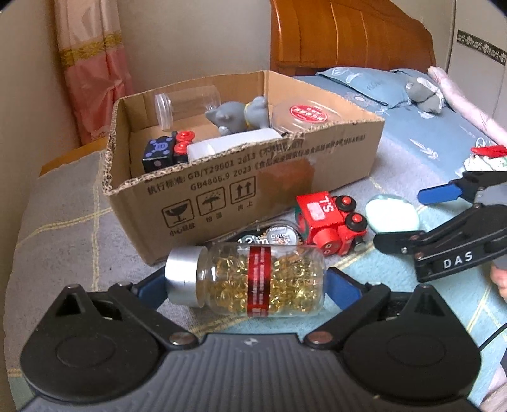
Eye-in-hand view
If a second camera were placed far out along the first camera's view direction, facing back at it, which object would it see as closer, the red-labelled lid or the capsule bottle located at (253, 282)?
Answer:
the red-labelled lid
Would a robot be mistaken if it reported that the red toy train appears right of the capsule bottle located at (253, 282) in the camera image?
Answer:
no
If the robot exchanged the positions of the dark cube located at (158, 154) and the red-labelled lid, would the dark cube located at (158, 154) appear on the left or right of the red-labelled lid?
Answer:
right
